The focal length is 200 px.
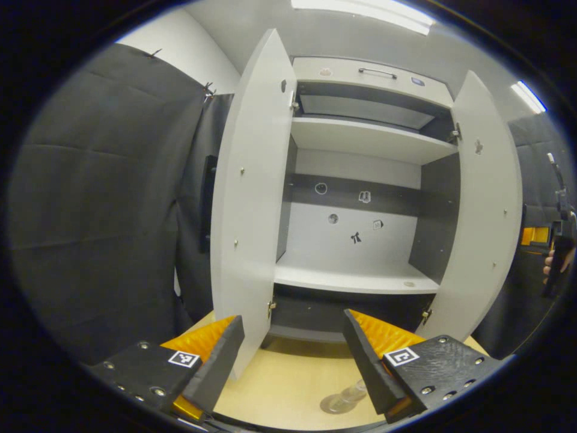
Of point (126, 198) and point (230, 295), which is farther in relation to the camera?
point (126, 198)

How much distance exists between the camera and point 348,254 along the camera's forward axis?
0.696 meters

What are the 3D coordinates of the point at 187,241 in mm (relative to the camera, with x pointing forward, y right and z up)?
(927, -547, -151)

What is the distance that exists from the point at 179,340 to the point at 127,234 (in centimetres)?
82.4

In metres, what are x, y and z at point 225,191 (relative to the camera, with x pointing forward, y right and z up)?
(0.201, -0.069, 0.031)

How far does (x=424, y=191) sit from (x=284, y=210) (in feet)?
1.758

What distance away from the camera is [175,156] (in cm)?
86.4

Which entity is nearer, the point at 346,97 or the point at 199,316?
the point at 346,97

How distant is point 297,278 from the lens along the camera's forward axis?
0.465m

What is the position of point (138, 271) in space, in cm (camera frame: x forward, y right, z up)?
(65.0, -69.2, -28.3)

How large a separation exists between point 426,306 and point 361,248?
0.354m

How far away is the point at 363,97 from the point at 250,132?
0.476 meters

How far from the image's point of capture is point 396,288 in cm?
40.6

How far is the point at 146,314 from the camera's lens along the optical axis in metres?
0.634

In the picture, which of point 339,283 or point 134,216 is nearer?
point 339,283

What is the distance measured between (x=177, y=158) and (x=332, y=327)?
3.710 ft

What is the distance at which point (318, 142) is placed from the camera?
59.1cm

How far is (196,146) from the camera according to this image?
0.961 m

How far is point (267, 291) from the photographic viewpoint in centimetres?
40.7

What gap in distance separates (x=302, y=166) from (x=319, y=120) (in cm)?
27.9

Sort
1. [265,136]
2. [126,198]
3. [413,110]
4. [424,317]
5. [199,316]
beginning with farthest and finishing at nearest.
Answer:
[199,316], [126,198], [413,110], [424,317], [265,136]

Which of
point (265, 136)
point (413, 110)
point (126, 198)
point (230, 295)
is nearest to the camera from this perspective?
point (230, 295)

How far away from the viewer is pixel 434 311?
0.346 meters
